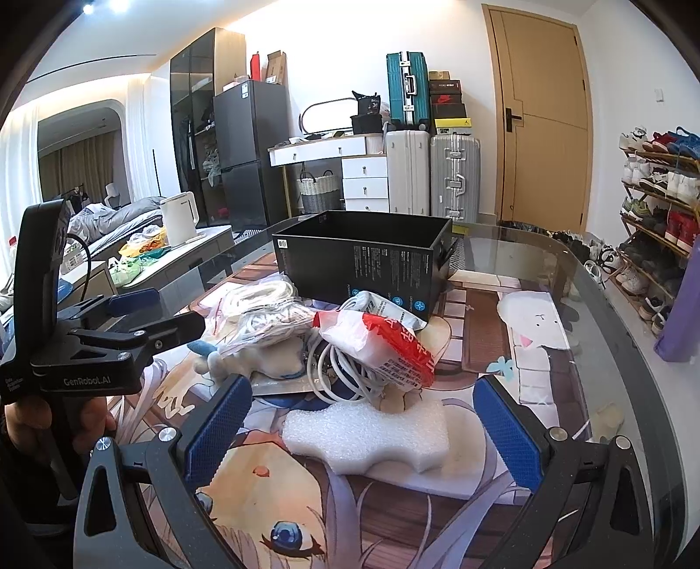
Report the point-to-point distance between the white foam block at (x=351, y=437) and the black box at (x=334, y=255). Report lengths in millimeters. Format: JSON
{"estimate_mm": 171}
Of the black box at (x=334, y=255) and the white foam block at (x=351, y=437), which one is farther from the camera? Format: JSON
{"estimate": "black box"}
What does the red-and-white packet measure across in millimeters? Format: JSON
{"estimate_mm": 25}
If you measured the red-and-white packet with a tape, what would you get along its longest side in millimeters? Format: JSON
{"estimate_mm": 71}
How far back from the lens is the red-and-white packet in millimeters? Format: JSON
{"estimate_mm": 123}
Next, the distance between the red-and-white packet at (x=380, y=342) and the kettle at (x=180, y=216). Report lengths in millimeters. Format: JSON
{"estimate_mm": 1210}
